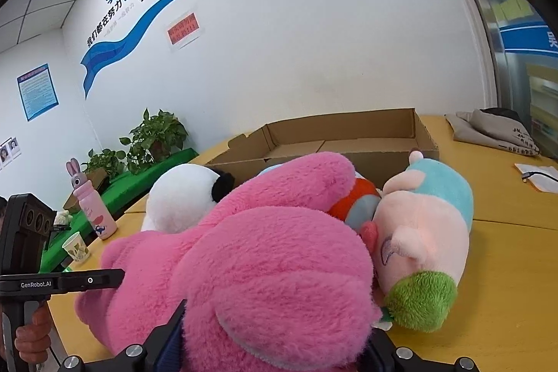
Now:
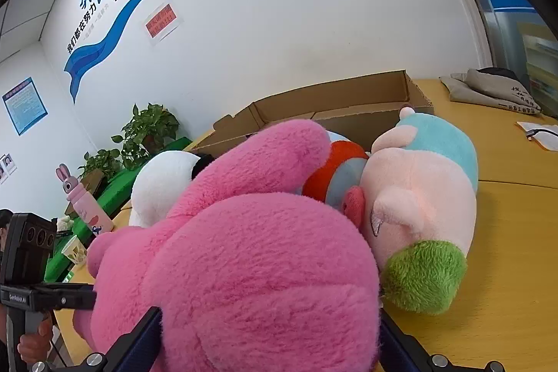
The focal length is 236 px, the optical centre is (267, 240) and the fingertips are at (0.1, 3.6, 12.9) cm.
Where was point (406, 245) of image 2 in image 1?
[410, 274]
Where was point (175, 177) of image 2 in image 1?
[195, 190]
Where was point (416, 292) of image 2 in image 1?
[415, 312]
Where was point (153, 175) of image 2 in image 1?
[174, 185]
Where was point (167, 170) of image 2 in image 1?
[188, 182]
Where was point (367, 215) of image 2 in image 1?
[379, 246]
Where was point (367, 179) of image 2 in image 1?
[381, 217]
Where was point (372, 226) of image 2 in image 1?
[381, 256]
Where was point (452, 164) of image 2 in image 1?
[452, 208]
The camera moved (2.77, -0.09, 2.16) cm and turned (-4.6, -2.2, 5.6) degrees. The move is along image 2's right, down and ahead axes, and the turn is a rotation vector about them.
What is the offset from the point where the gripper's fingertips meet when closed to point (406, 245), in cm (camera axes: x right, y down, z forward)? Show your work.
Match in image 1: (410, 274)
Lens distortion: too large to triangulate
Depth by eye ≈ 11.8 cm
Right of the camera ≈ 7.9 cm
Down from the camera ≈ 0.3 cm
From the fingertips = (right, down, depth) − fingertips = (7.9, 0.3, 11.8) − (0.1, 3.6, 12.9) = (7.8, -3.3, -1.1) cm
If I closed now, would that point be between the fingertips? no
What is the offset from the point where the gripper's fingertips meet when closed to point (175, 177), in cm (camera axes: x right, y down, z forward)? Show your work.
Match in image 1: (195, 190)
Lens distortion: too large to triangulate
Depth by eye ≈ 28.5 cm
Right of the camera ≈ -12.2 cm
Down from the camera ≈ -8.3 cm
From the fingertips = (right, down, depth) − fingertips = (-12.2, -8.3, 28.5) − (0.1, 3.6, 12.9) = (-12.3, -11.9, 15.6) cm
If I closed now, would that point be between the fingertips? no
